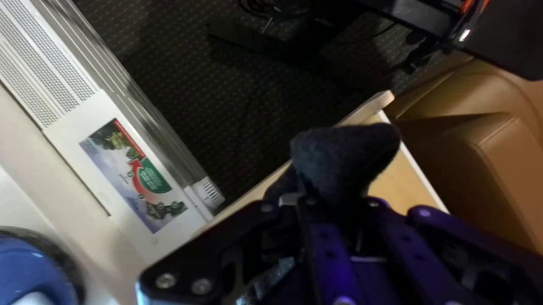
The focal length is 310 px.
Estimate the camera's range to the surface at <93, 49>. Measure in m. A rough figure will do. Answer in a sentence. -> The estimated depth of the surface at <93, 49> from the camera is 0.71 m.
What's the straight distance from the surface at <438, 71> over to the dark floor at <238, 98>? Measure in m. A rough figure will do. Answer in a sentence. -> The estimated distance from the dark floor at <238, 98> to the surface at <438, 71> is 0.74 m.
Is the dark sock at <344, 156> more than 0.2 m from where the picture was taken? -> No.
